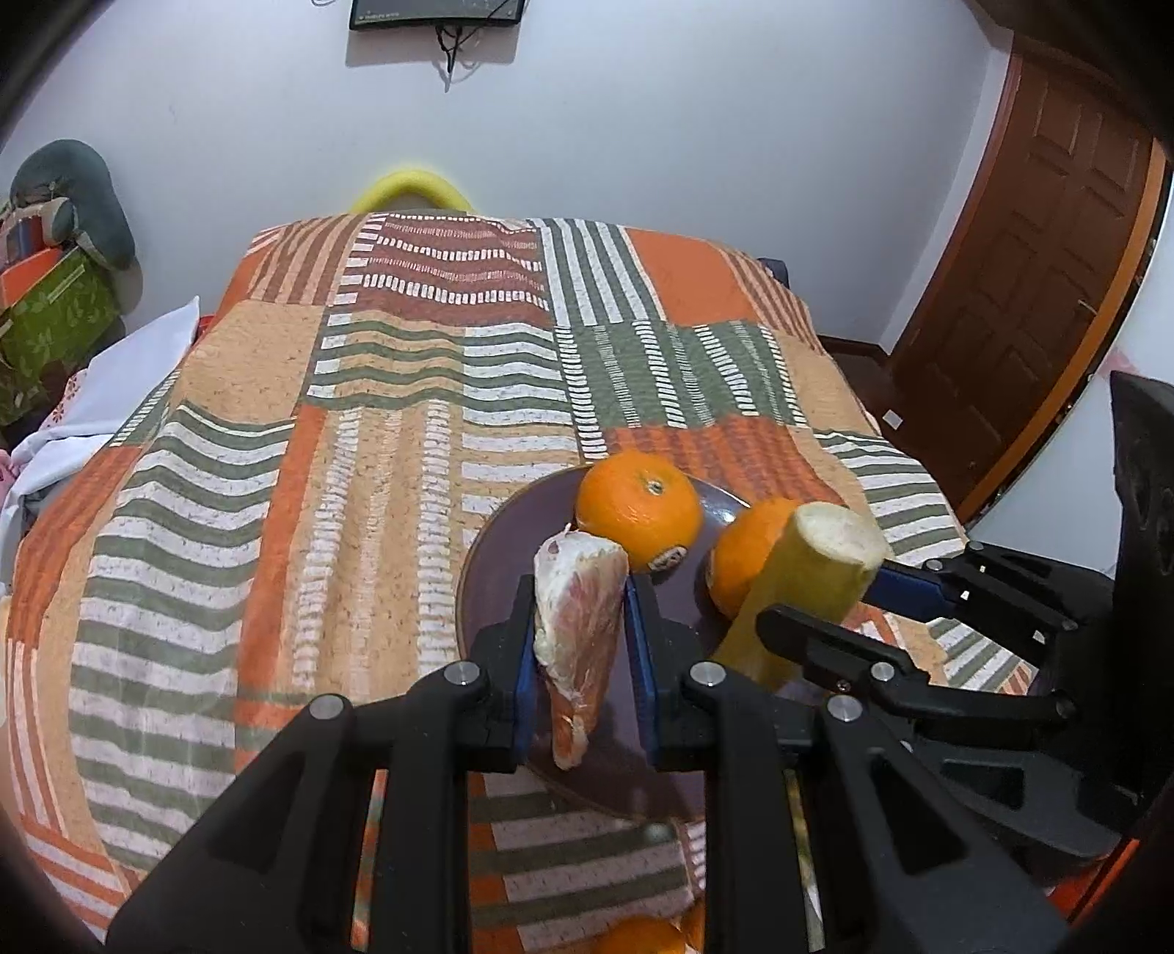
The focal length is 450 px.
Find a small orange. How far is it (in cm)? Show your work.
Location: (633, 498)
Edges: (590, 469), (691, 545)
Size in the image = sqrt((691 - 590)**2 + (545 - 469)**2) = 126 px
Physical size ~ 6.1 cm
Distance from the camera = focal length * physical size / size in the image = 450 * 6.1 / 126 = 21.8 cm
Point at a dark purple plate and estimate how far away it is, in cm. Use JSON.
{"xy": [613, 780], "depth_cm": 14.7}
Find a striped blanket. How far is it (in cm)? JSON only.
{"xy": [266, 541], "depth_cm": 18.1}
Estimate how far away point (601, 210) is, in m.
1.123
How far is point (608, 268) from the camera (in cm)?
44.1
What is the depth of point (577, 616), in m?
0.091
